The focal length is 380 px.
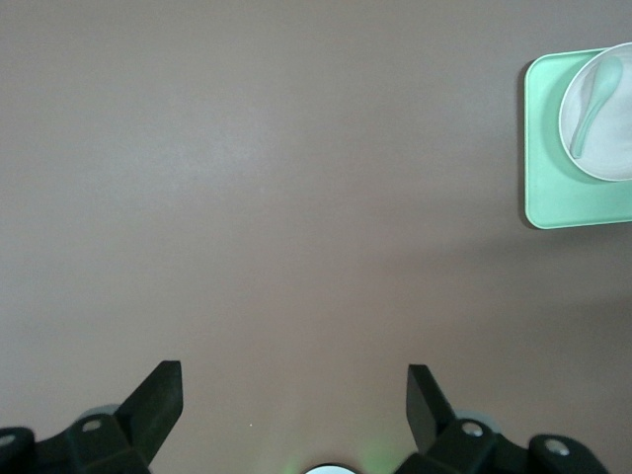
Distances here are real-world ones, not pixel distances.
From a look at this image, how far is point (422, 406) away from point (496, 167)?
1.874 feet

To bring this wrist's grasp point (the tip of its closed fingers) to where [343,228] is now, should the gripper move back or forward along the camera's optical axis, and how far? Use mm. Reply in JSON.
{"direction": "forward", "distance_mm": 470}

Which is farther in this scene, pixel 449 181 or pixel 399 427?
pixel 399 427

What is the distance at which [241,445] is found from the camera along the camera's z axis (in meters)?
0.71

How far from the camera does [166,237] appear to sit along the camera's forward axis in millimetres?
647

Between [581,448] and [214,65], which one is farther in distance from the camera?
[214,65]

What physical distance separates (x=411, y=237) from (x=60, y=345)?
652mm

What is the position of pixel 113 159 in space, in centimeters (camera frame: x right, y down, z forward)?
(-34.0, -13.5, 62.8)

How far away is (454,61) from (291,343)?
52.9 centimetres

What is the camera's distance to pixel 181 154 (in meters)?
0.62

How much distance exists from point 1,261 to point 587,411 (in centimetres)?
106.5

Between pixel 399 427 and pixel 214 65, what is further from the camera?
pixel 399 427

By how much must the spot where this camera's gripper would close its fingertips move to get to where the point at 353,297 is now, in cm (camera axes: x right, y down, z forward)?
(6.8, 3.4, 48.9)

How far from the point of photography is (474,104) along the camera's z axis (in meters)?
0.59

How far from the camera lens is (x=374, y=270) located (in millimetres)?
644

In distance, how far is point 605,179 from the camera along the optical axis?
58.1 cm

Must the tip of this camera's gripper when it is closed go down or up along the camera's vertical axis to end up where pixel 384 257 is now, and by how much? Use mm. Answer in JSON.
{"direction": "up", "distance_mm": 36}

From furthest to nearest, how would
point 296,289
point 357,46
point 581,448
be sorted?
1. point 296,289
2. point 357,46
3. point 581,448

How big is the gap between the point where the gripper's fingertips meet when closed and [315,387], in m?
0.56

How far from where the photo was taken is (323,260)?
644 mm

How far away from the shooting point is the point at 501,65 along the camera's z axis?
1.916ft

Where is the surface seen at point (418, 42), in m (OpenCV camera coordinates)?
(0.152, -0.304, 0.582)

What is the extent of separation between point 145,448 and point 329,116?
1.823ft

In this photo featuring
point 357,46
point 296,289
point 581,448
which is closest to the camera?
point 581,448

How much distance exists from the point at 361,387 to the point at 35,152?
685 millimetres

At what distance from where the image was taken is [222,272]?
2.144ft

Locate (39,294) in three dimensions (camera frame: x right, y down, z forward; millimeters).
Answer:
(-496, 95, 672)
